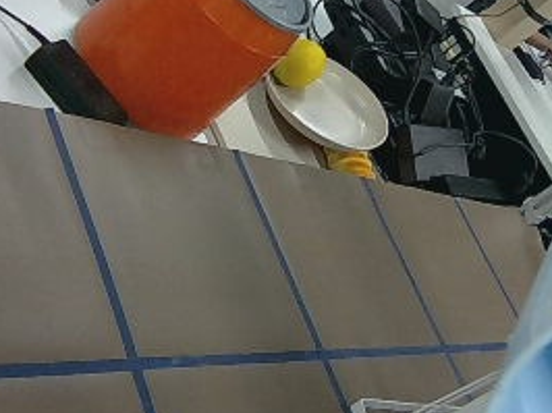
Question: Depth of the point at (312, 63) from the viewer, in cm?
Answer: Around 125.2 cm.

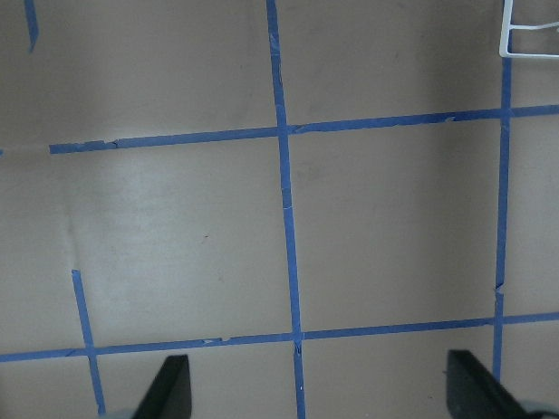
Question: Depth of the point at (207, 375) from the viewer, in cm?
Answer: Around 51.0 cm.

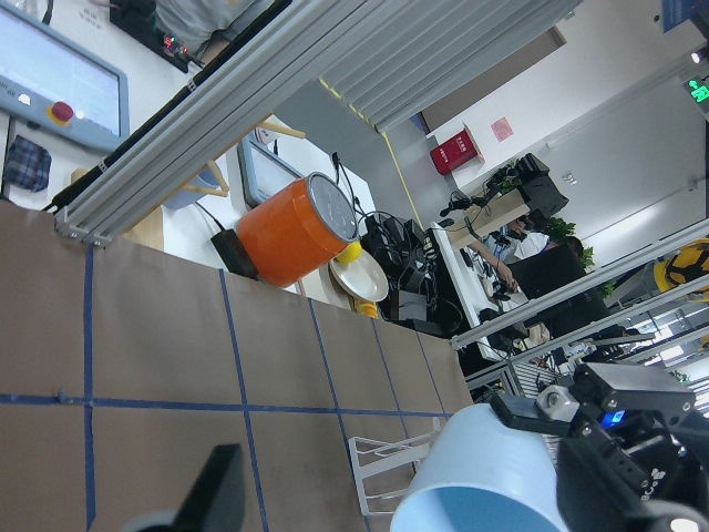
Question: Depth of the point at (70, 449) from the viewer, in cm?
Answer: Around 53.5 cm.

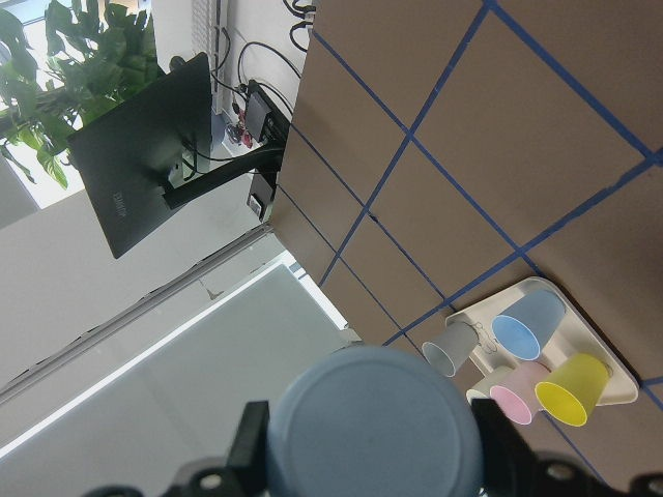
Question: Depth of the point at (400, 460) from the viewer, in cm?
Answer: Around 11.6 cm.

